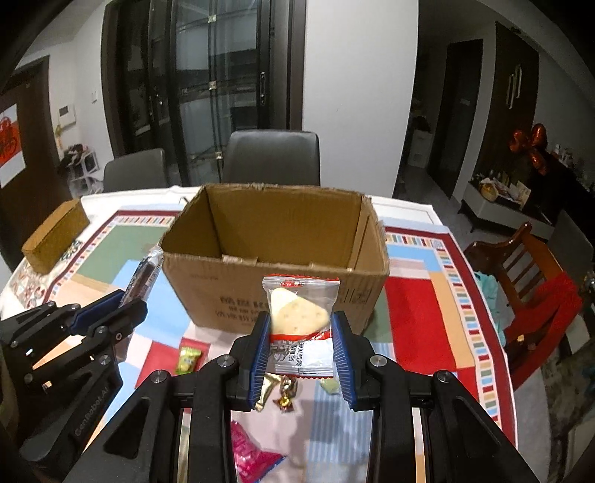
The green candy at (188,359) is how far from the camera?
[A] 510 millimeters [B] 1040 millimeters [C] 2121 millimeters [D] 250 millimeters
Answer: D
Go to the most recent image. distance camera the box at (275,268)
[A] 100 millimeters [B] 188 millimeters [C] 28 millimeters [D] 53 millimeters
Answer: B
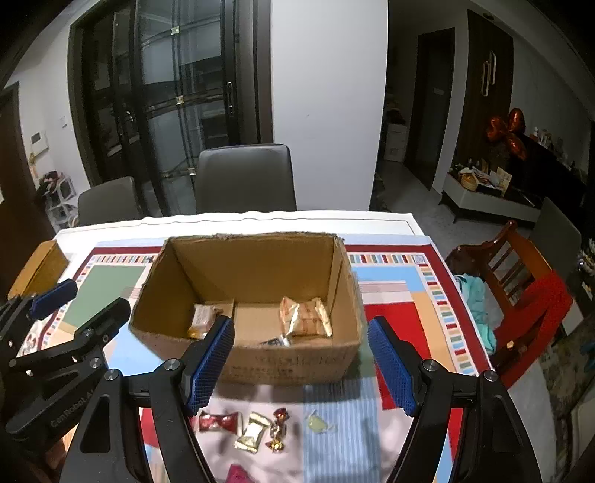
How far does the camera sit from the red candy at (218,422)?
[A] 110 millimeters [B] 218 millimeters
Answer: B
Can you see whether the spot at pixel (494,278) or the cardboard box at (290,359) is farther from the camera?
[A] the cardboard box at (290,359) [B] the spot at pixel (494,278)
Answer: B
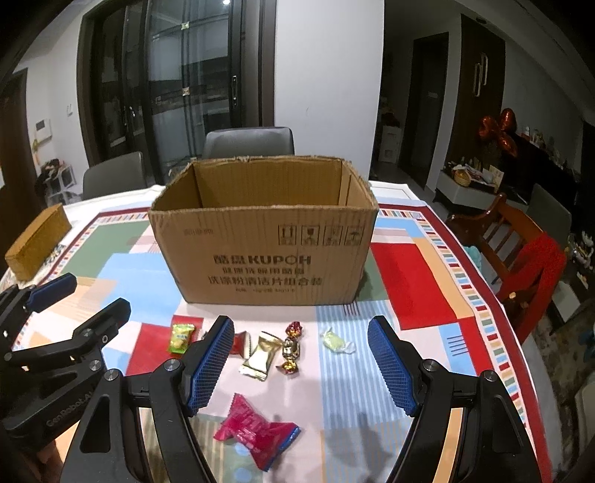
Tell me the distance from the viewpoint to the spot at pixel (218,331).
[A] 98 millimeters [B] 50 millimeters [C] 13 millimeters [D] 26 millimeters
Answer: A
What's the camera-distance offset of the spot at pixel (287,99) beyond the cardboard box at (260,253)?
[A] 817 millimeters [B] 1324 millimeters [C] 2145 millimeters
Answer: A
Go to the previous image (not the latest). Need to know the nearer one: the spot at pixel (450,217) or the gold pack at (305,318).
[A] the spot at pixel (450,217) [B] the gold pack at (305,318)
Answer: B
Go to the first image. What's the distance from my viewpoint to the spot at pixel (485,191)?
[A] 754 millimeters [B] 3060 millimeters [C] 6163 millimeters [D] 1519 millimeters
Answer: D
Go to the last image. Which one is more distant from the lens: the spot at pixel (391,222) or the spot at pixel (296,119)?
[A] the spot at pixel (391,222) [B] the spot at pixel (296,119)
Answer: B
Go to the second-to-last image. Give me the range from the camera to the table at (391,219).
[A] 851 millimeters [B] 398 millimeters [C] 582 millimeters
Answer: C
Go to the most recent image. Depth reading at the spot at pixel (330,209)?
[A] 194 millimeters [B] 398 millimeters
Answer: A
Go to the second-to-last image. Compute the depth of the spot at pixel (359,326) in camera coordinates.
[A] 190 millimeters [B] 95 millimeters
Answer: A
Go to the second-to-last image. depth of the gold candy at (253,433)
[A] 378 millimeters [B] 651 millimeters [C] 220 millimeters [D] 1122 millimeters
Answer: C
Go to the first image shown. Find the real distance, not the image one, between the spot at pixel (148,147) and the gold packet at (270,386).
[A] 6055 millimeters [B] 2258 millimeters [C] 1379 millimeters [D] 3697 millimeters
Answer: B
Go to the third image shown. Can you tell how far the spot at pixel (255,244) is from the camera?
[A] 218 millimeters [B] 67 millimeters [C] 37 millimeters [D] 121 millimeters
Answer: A
